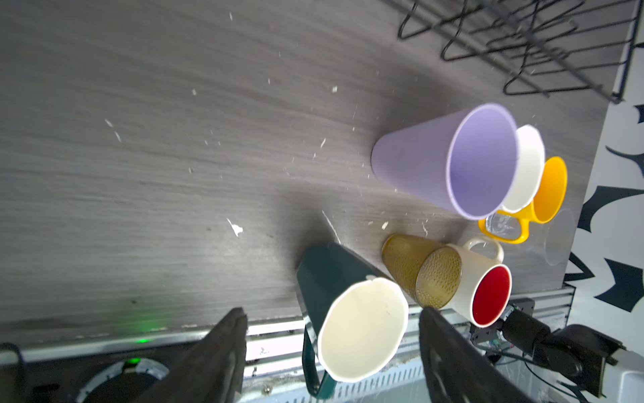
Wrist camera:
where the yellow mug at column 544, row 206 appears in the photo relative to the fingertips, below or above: above
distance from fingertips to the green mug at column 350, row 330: 130 millimetres
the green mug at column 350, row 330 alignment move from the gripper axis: right 20 millimetres and down 109 millimetres
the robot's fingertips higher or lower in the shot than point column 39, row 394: higher
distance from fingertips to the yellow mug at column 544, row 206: 385 millimetres
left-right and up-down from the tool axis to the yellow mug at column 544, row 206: right 311 millimetres and down 72 millimetres
